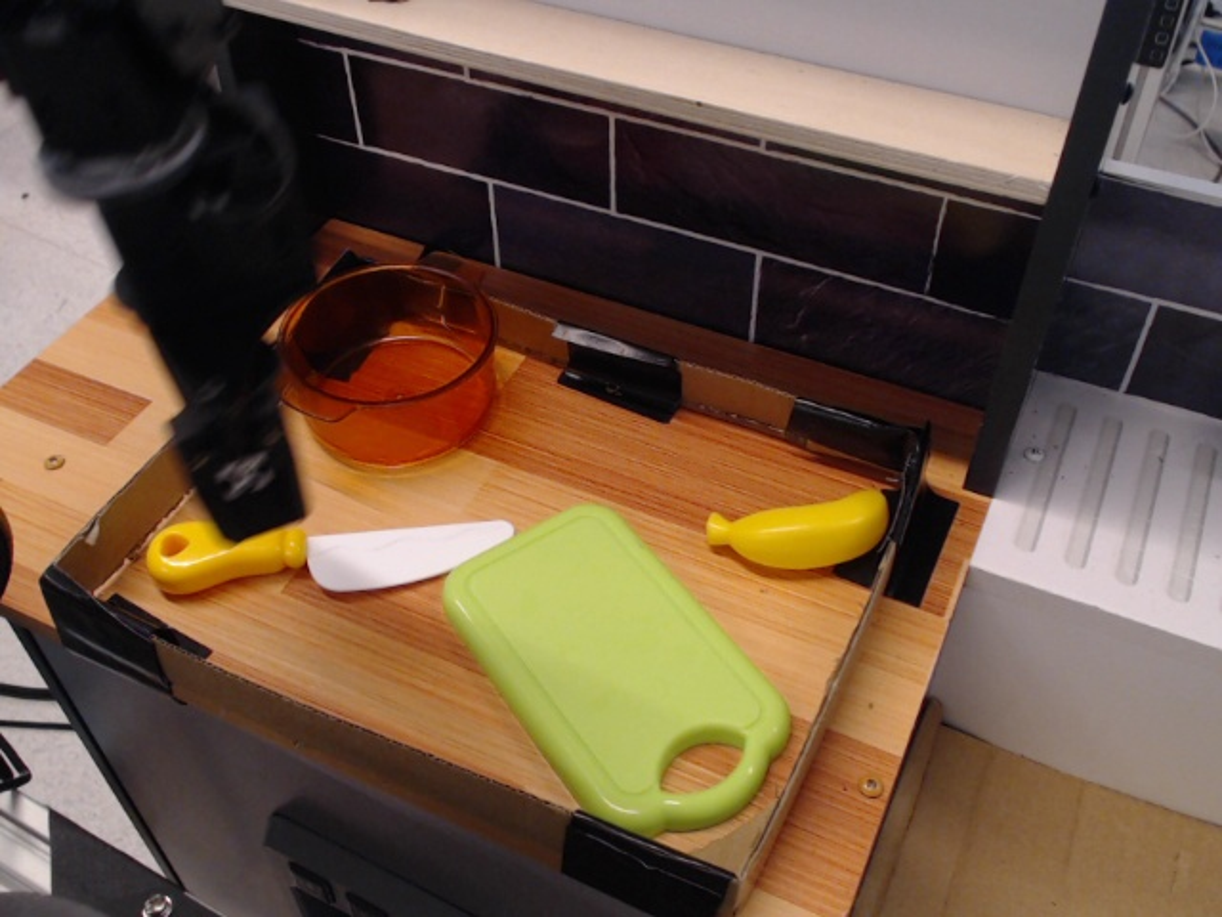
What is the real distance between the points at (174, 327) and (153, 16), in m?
0.080
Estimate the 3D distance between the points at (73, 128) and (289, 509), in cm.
11.6
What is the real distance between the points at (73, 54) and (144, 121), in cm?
1.9
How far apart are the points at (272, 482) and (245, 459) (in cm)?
3.2
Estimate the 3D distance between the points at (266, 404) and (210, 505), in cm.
3.6
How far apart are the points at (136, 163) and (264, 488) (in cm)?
9.6
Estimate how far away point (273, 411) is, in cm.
29.4
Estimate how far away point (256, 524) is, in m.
0.330
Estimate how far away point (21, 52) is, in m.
0.248
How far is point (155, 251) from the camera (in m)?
0.282
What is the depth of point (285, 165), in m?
0.281
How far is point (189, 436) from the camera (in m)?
0.289
